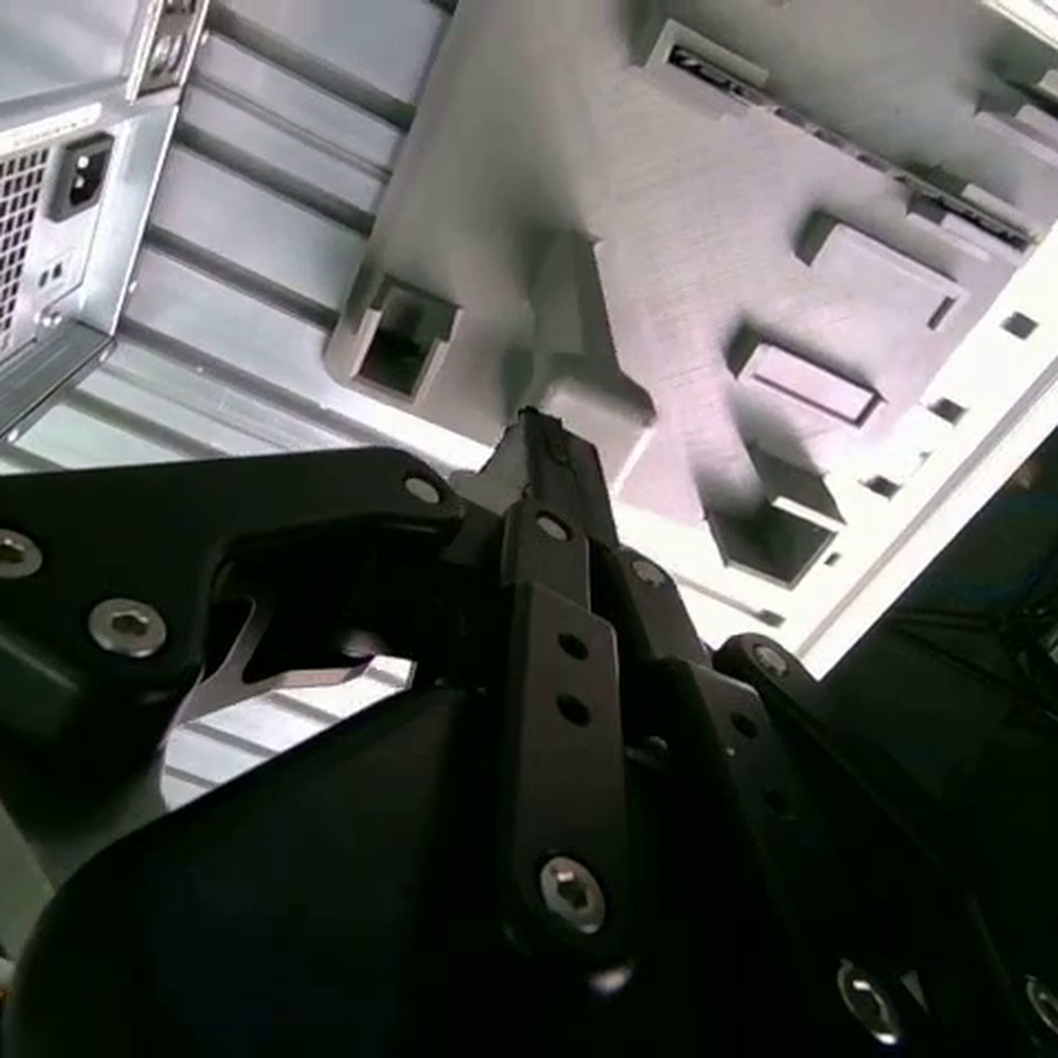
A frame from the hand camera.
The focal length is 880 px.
Need to know how long the grey holder block @ (843, 254) is before moving on. In cm, please. 6.0 centimetres
How far away from the viewer does the grey holder block @ (843, 254) sit? In cm, please. 30.0 centimetres
Width of the grey holder block @ (843, 254) please. In cm, please. 1.7 centimetres
